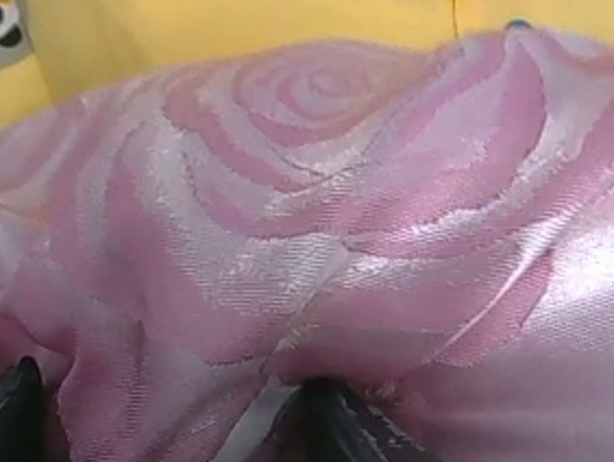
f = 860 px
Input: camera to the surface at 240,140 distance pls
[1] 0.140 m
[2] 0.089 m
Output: [1]
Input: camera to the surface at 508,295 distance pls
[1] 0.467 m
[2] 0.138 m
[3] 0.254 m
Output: [2]
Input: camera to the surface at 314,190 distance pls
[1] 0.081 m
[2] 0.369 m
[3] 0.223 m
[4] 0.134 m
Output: [4]
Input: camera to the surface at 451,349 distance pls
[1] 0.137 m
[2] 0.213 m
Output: [1]
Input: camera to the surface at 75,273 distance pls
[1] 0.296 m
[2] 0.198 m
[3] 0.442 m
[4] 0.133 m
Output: [4]
